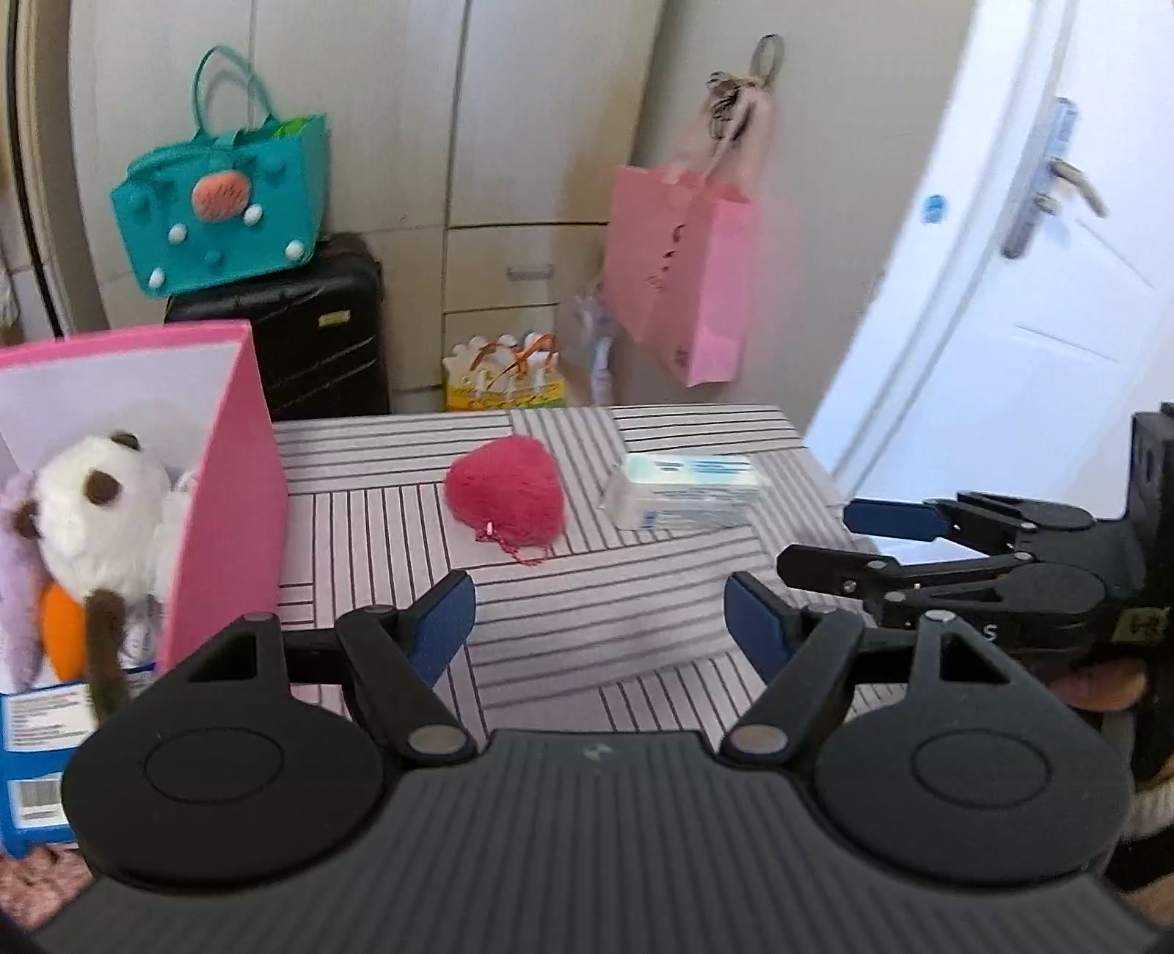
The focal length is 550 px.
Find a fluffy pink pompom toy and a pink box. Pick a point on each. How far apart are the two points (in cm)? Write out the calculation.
Fluffy pink pompom toy: pixel (503, 488), depth ~ 27.1 cm
Pink box: pixel (177, 385), depth ~ 20.7 cm
Difference across the image ~ 16.3 cm
Depth difference = 27.1 - 20.7 = 6.4 cm
Distance = sqrt(difference across the image**2 + depth difference**2) = sqrt(16.3**2 + 6.4**2) = 17.5 cm
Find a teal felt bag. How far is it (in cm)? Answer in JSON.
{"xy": [210, 210], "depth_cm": 53.1}
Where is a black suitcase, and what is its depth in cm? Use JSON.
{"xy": [315, 316], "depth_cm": 71.2}
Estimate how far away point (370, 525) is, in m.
0.276
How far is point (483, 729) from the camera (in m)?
0.212
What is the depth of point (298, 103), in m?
0.645
